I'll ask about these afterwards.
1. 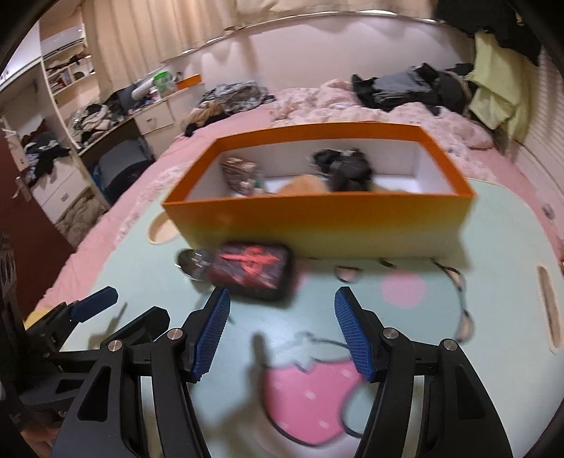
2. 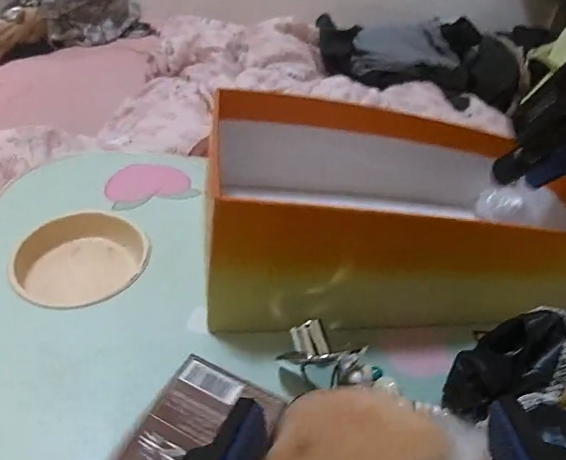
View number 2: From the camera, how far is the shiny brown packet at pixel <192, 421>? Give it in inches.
5 in
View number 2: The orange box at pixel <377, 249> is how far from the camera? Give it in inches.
7 in
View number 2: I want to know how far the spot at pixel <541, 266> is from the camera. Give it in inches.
8 in
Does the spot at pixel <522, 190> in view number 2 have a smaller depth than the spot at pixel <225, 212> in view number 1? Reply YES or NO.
NO
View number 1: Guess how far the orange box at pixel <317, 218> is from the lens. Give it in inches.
6 in
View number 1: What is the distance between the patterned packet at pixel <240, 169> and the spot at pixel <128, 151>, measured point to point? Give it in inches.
70 in
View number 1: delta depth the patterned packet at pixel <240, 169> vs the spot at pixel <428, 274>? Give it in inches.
3 in
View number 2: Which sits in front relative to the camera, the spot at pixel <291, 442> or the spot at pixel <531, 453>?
the spot at pixel <531, 453>
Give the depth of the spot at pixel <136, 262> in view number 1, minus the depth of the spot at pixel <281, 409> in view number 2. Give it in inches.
3 in
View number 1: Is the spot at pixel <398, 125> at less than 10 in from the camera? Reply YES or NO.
YES
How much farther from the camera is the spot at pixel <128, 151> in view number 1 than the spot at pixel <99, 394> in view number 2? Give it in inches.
48 in
